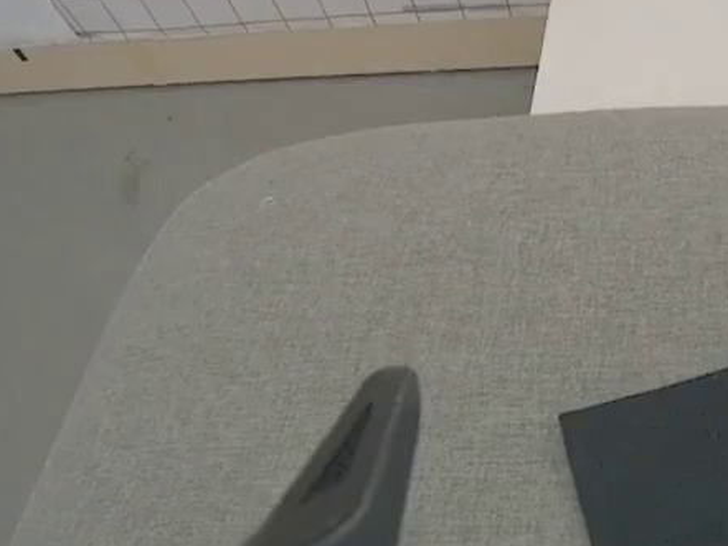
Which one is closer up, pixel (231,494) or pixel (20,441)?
Pixel (231,494).
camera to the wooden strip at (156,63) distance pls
41.9 in.
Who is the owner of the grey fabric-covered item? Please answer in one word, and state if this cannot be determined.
Unknown
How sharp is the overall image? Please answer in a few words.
Slightly soft and grainy.
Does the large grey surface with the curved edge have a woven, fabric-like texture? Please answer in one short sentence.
Yes, its surface has a woven, fabric-like texture.
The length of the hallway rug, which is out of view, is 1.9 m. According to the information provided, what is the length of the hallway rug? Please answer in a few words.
It is 1.9 m.
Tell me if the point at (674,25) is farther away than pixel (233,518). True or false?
True.
